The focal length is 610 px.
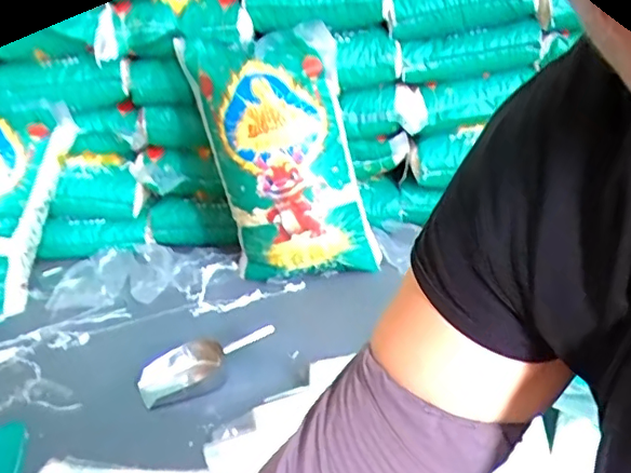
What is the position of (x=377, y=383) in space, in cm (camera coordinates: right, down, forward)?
(3.1, 7.3, 30.3)

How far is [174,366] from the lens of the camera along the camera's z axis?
117.0cm

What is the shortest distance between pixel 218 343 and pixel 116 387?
8.17 inches

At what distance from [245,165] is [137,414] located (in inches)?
24.48

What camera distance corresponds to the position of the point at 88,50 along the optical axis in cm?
160.0

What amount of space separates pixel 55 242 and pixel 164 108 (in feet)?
1.582

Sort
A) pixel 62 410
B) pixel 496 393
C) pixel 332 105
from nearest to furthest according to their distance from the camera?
pixel 496 393, pixel 62 410, pixel 332 105

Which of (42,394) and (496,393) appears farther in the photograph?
(42,394)

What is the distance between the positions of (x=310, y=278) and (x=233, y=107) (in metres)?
0.445

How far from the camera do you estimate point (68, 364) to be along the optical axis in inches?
49.32

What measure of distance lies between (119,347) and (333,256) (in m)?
0.520

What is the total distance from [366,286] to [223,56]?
2.189ft

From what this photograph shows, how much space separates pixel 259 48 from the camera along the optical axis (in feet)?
4.821

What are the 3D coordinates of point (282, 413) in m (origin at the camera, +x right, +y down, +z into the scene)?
(-0.055, 0.295, 1.019)

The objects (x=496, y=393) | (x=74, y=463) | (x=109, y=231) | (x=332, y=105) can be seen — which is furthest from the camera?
(x=109, y=231)

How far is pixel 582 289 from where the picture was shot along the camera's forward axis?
22.7cm

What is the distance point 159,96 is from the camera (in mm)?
1620

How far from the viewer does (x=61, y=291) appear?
1522mm

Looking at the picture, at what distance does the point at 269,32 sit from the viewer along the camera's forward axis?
1.474 metres

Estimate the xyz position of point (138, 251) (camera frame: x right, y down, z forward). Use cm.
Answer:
(-46.9, 3.9, 161.6)

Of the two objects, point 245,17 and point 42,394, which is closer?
point 42,394

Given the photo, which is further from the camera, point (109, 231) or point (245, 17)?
point (109, 231)

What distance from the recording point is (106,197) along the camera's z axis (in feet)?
5.627
